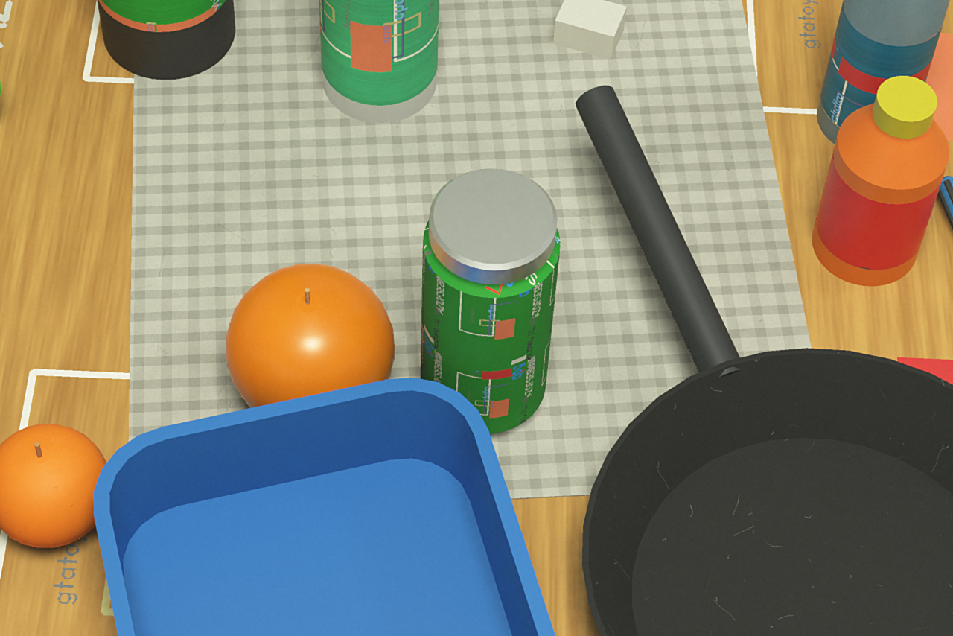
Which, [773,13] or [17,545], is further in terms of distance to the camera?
[773,13]

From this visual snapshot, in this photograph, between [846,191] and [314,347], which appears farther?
[846,191]

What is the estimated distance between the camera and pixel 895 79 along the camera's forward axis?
43.06 inches

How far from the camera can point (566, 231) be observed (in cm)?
118.1

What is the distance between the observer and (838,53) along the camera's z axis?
3.868ft

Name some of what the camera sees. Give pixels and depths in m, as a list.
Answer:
- block (590, 26): 1.242 m

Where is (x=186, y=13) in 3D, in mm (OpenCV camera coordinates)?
(-159, -167, 1195)

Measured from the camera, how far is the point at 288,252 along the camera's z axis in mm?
1168

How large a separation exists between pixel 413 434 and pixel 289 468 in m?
0.063

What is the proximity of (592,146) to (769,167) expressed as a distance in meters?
0.099

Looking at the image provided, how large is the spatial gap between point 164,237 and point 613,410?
0.853ft

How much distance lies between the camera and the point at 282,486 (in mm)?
1080

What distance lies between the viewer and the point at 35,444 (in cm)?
101.9

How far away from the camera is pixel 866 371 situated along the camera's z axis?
1.087 m

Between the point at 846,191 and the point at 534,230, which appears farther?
the point at 846,191

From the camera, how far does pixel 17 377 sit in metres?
1.117

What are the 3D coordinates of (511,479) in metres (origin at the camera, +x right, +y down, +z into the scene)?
(0.017, 0.080, 1.091)

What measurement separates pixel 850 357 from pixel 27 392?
16.37 inches
